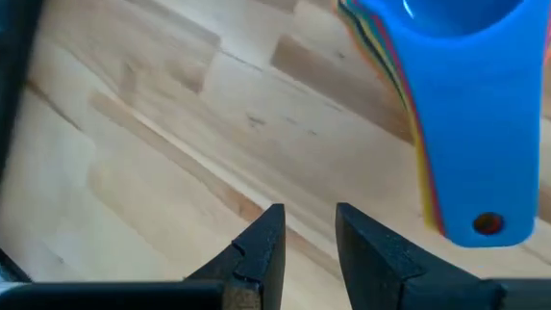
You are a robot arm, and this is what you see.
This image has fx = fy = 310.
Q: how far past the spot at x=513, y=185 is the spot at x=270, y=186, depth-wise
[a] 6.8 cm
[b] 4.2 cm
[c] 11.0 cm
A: c
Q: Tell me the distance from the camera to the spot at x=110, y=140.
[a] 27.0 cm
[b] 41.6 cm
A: a
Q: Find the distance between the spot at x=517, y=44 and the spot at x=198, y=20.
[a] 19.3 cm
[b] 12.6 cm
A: a
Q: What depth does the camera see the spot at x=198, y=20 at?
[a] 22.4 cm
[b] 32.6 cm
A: a
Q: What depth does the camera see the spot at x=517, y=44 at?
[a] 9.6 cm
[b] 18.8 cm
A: a
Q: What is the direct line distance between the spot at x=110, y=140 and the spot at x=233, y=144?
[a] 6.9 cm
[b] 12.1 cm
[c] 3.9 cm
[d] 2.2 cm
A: b
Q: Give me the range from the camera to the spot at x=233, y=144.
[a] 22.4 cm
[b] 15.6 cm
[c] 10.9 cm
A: a
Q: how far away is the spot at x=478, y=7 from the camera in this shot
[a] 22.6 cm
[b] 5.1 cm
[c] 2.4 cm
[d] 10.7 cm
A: d
